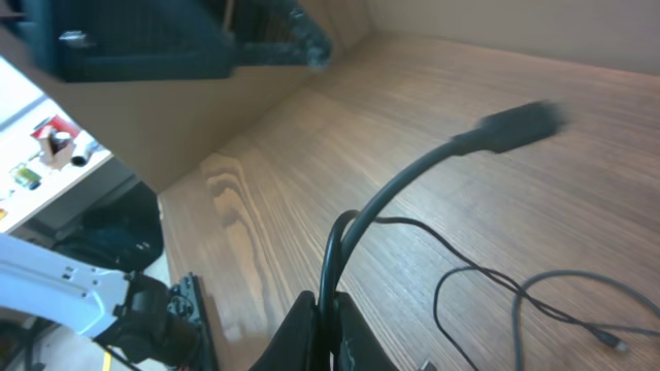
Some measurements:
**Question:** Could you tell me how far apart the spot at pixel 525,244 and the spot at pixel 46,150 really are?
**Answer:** approx 217.2 cm

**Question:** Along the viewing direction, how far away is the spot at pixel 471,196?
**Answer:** Close to 47.2 cm.

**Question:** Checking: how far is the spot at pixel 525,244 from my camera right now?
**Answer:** It's roughly 39.5 cm from the lens.

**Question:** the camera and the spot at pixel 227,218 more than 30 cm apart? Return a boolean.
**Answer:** true

